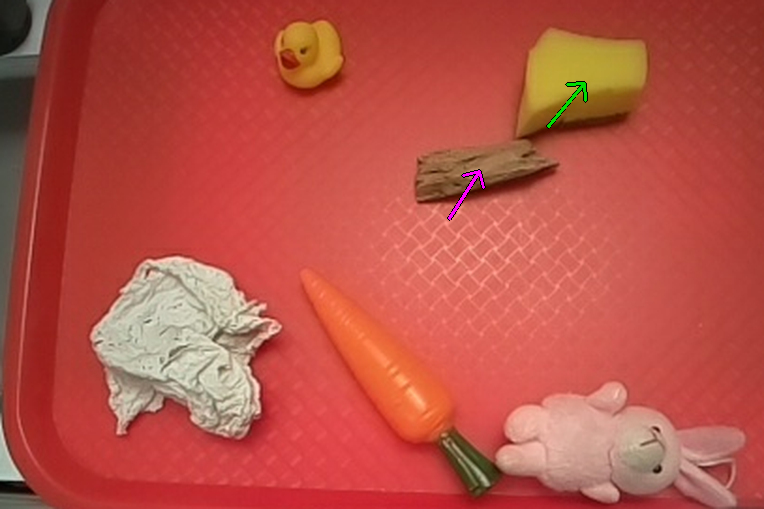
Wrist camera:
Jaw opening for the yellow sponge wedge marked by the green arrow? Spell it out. Five centimetres.
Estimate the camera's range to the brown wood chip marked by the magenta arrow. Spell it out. Twenty-nine centimetres.
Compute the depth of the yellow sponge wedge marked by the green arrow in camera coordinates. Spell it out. Twenty-eight centimetres.
